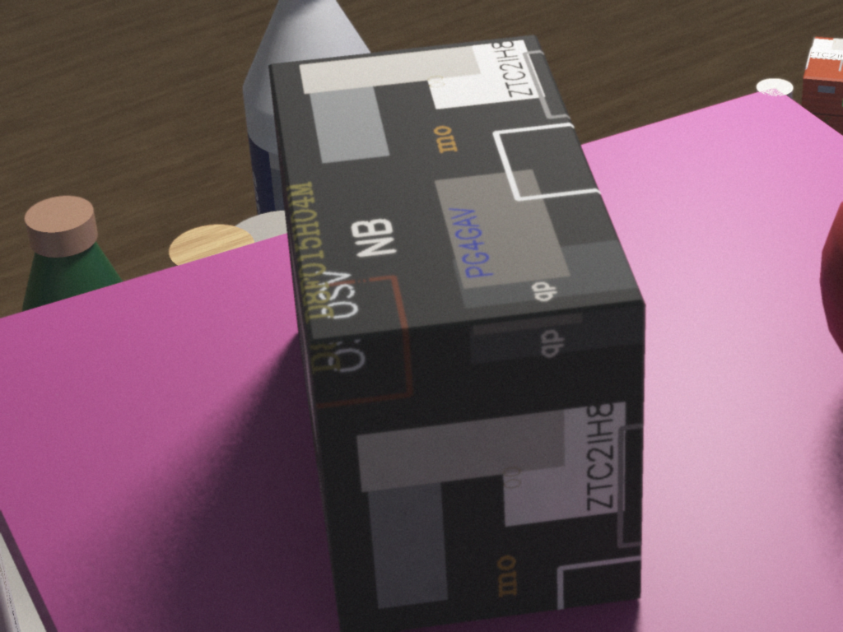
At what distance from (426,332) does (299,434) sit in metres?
0.106

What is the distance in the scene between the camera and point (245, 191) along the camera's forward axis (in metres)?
2.516

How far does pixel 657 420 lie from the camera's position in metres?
0.453

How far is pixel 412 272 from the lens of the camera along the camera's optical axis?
1.218 ft

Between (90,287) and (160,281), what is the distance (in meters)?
0.345

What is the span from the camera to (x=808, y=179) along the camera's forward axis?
537mm

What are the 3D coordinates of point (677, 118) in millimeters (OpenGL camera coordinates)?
(76, 59, -569)

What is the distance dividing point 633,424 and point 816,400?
96 millimetres

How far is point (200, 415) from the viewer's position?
18.26 inches

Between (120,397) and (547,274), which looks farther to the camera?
(120,397)

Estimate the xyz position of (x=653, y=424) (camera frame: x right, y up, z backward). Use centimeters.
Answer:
(5.5, -2.5, -45.2)

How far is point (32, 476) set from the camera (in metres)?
0.448

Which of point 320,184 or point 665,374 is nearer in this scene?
point 320,184

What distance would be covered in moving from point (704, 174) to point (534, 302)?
19.4 cm

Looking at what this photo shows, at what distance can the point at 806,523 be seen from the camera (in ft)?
1.380

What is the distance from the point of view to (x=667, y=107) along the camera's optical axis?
103.88 inches

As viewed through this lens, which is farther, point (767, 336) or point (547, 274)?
point (767, 336)
